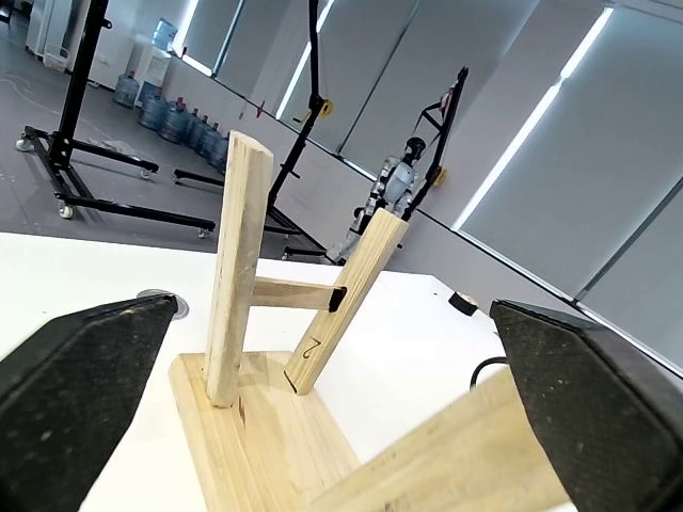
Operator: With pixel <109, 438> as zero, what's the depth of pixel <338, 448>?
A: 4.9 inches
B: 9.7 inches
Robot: B
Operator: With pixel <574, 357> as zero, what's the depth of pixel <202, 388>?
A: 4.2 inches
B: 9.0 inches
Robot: B
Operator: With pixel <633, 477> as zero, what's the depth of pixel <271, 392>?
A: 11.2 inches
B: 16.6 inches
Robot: A
